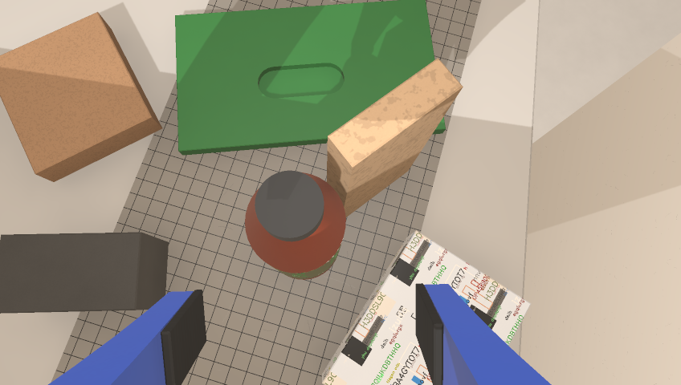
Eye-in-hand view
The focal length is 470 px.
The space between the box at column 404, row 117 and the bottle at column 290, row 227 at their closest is 5 mm.
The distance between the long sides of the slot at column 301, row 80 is 27 mm.
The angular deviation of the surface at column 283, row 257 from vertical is 25 degrees.
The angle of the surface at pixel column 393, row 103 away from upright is 90 degrees.
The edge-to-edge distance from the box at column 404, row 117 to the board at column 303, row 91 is 13 mm.
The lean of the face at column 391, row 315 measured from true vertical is 90 degrees.
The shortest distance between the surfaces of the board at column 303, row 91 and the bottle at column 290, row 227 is 50 mm.
